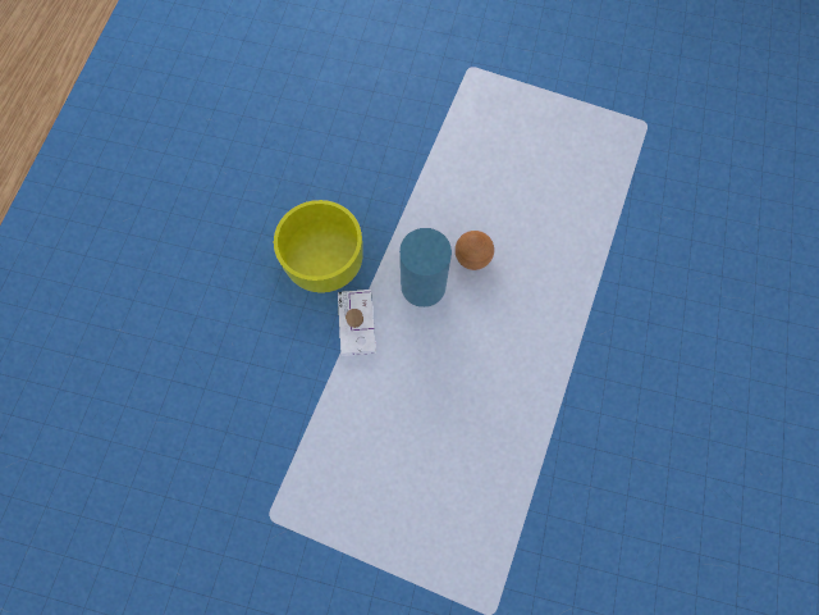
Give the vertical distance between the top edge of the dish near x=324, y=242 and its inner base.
34 millimetres
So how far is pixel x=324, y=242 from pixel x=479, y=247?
162 millimetres
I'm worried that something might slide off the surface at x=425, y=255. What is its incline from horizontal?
0 degrees
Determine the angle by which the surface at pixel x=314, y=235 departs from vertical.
90 degrees
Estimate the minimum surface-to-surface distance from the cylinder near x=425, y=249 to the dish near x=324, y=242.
43 millimetres
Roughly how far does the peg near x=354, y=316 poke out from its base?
9 millimetres
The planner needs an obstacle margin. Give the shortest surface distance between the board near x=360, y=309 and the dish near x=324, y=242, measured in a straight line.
6 millimetres
